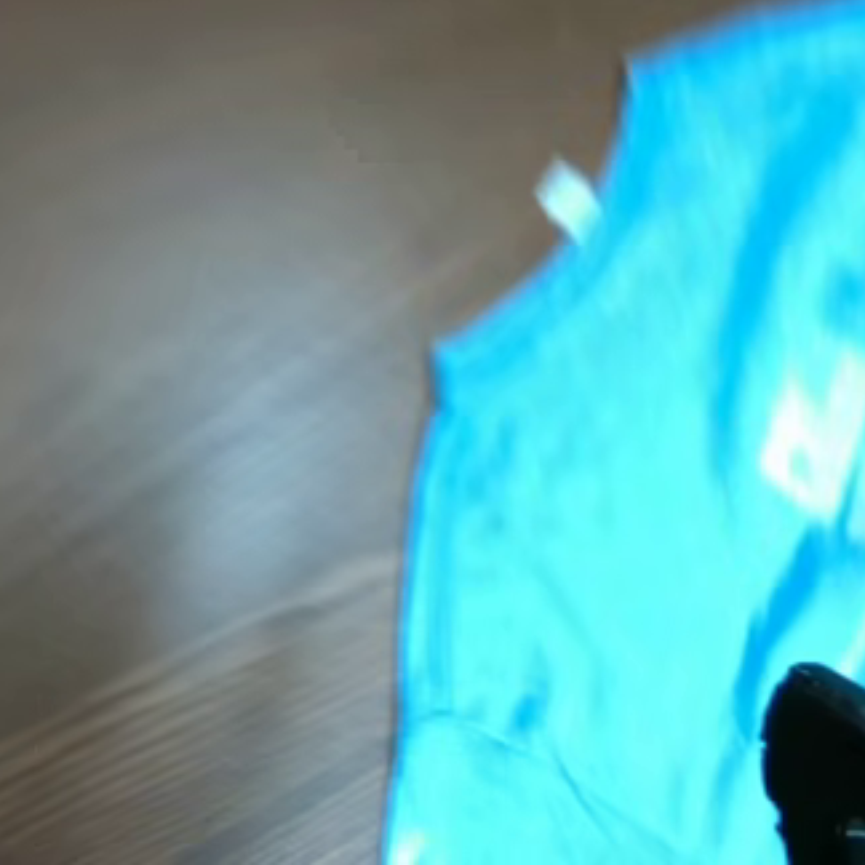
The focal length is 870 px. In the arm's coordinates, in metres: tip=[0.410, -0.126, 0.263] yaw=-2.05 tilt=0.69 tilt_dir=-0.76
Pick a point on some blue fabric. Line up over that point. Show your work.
Blue fabric: pixel (823, 412)
Going straight down, the gripper lands at: (224, 593)
Error right in the image ≈ 0.298 m
Error up in the image ≈ 0.091 m
Image right, in the arm's axes = (cos(yaw), sin(yaw)) = (cos(-2.05), sin(-2.05)) = (-0.461, -0.887)
Image up, in the arm's axes = (-sin(yaw), cos(yaw)) = (0.887, -0.461)
Move = error right × image right + error up × image up = 0.298 × (-0.461, -0.887) + 0.091 × (0.887, -0.461) = (-0.057, -0.306) m
Goal = tip + move = (0.410, -0.126) + (-0.057, -0.306) = (0.353, -0.432) m
Distance to move = √((-0.057)² + (-0.306)²) = 0.311 m
Lined up already (within 0.02 m)? 0.311 ≥ 0.02, so no
